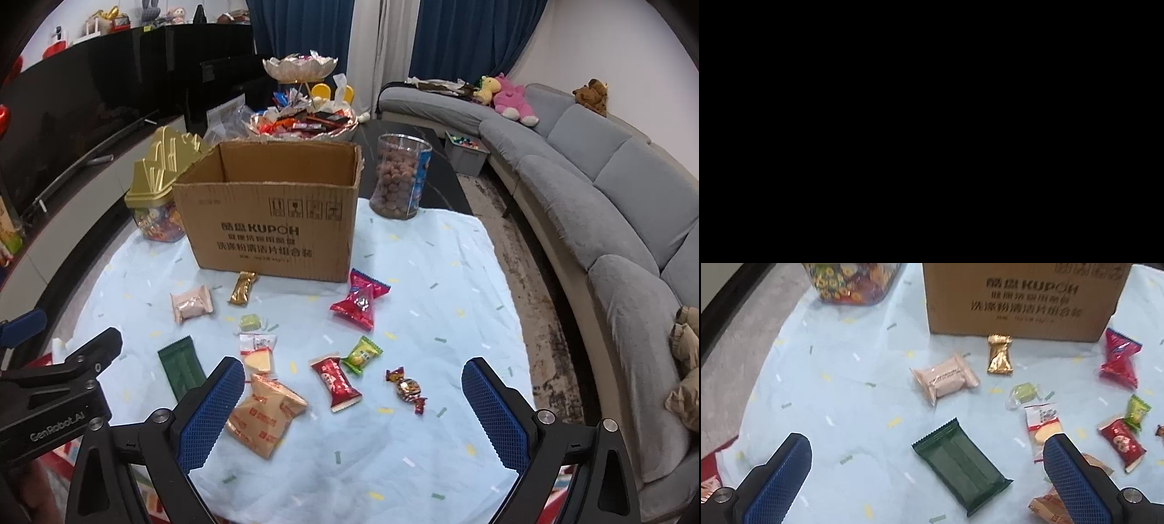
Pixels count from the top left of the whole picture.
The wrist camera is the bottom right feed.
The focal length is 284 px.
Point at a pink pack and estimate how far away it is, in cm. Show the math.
Pixel: (944, 378)
Endpoints: (921, 387), (970, 367)
Size in pixels = √((970 − 921)² + (387 − 367)²) = 53 px
Physical size ≈ 5.9 cm
Distance = focal length × physical size / size in pixels = 284 × 5.9 / 53 = 31.6 cm
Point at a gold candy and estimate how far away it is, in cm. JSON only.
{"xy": [999, 353], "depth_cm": 33.3}
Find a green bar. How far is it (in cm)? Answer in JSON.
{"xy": [960, 470], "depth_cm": 25.2}
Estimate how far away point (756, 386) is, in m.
0.34
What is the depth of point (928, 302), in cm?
32.6
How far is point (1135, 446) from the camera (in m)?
0.23
